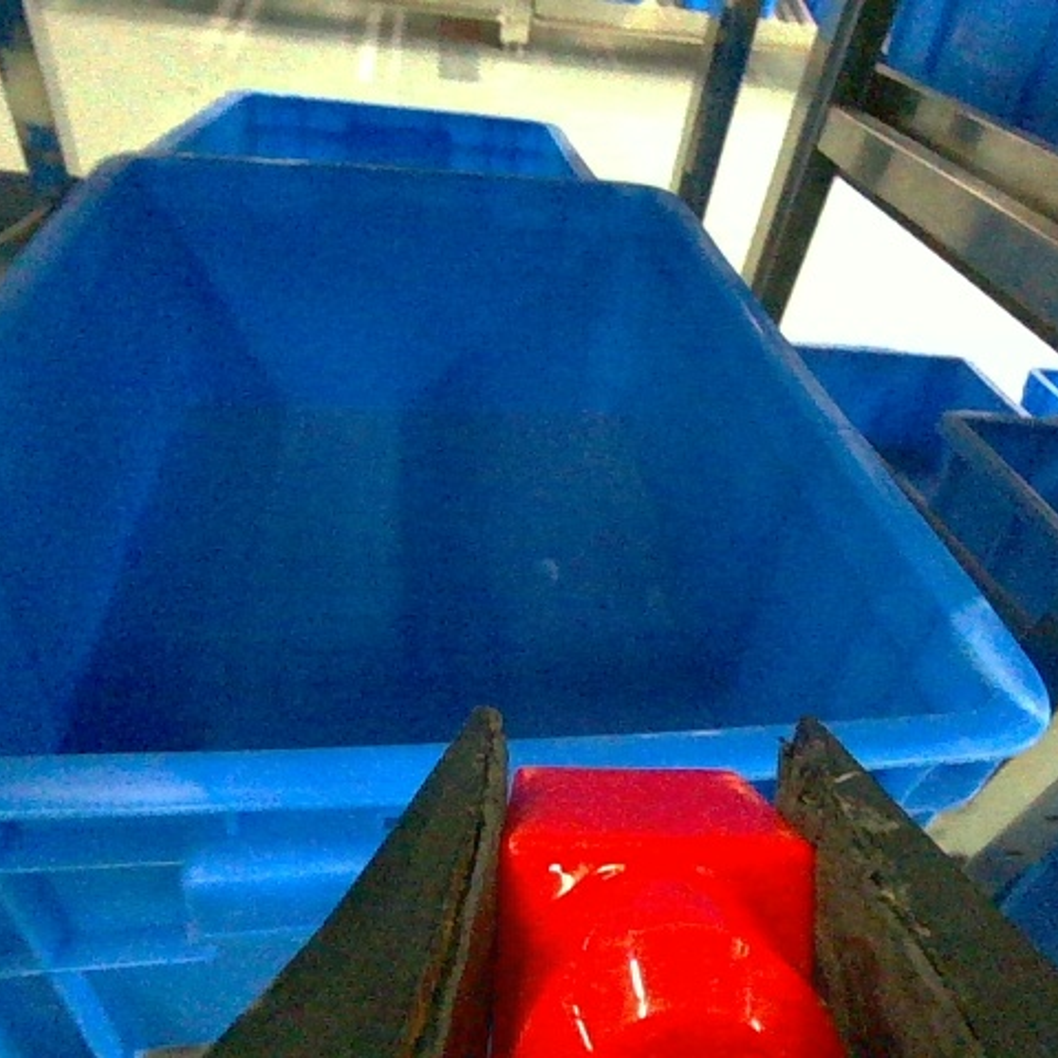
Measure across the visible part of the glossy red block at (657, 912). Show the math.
Real size ≈ 2.9 cm
Edge pixels: (499, 912), (812, 912)
Apparent size = 812 − 499 = 313 px
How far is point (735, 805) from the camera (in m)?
0.090
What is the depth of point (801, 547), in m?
0.344
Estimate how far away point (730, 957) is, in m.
0.068
